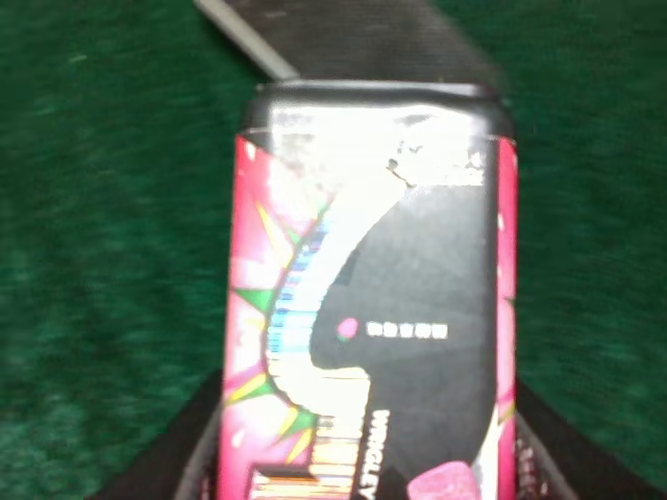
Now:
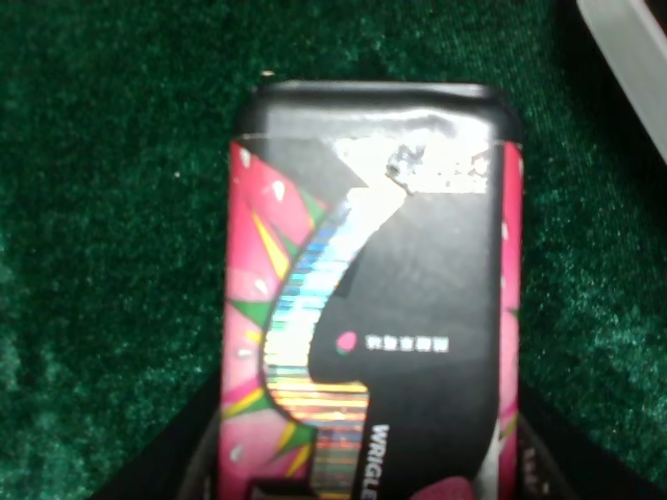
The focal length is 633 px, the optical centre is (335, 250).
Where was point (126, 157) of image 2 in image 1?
[15, 111]
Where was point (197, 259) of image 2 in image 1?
[56, 153]
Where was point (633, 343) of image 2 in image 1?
hidden
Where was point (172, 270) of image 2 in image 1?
[45, 160]
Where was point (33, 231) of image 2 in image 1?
out of view
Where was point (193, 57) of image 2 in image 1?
[38, 60]
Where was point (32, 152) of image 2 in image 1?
out of view
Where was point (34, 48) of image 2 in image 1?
out of view
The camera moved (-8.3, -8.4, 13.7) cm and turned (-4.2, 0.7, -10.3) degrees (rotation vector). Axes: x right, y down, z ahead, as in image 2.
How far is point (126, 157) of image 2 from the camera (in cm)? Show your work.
In image 1: (15, 111)
Lens distortion: small
With the camera's turn undone = (15, 111) rotated by (4.2, -0.7, 10.3) degrees = (33, 3)
Shift in y = 3 - 157 = -154 px
Pixels from centre = 3 - 250 = -247 px
Depth = (focal length * move down - pixels from centre * move ahead) / shift = (633 * (-8.4) - (-247) * 13.7) / (-154) = (-5317.2 - (-3383.9)) / (-154) = -1933.3 / (-154) = 12.6 cm
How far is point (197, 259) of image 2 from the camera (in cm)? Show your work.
In image 1: (56, 153)
Lens distortion: small
With the camera's turn undone = (56, 153) rotated by (4.2, -0.7, 10.3) degrees = (68, 54)
Shift in y = 54 - 259 = -205 px
Pixels from centre = 54 - 250 = -196 px
Depth = (focal length * move down - pixels from centre * move ahead) / shift = (633 * (-8.4) - (-196) * 13.7) / (-205) = (-5317.2 - (-2685.2)) / (-205) = -2632 / (-205) = 12.8 cm
